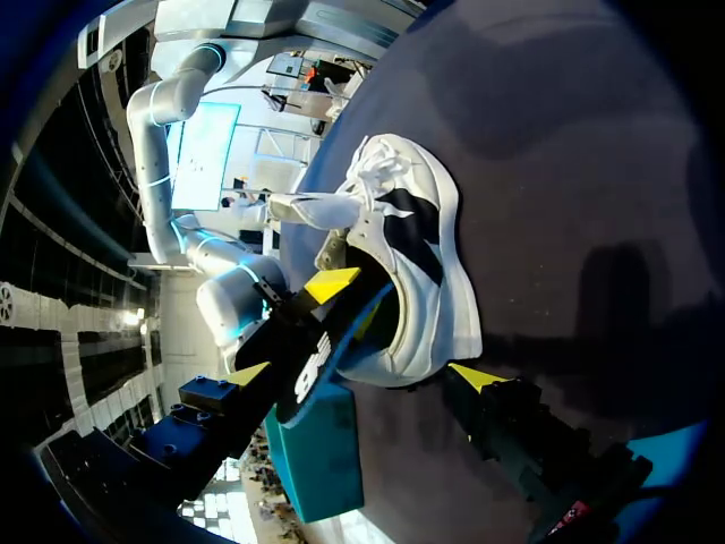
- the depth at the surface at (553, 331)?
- The surface at (553, 331) sits 5.3 inches from the camera.
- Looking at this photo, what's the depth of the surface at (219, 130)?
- From the look of it, the surface at (219, 130) is 60.6 inches from the camera.
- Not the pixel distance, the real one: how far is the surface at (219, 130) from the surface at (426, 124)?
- Measured point to point, the surface at (219, 130) and the surface at (426, 124) are 84.3 inches apart.
